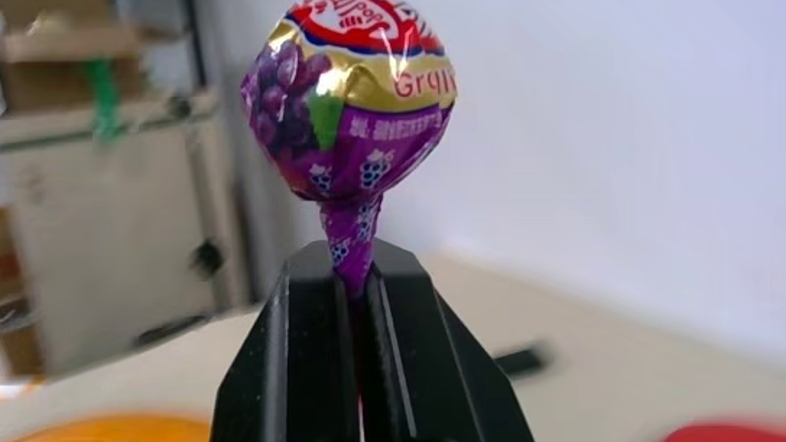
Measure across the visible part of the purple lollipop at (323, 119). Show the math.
True size: about 2.7 cm
Edge pixels: (243, 79), (413, 166)
Size in pixels = sqrt((413 - 243)^2 + (166 - 79)^2) = 191 px
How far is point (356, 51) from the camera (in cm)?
7.4
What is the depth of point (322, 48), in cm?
7.4
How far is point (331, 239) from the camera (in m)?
0.081
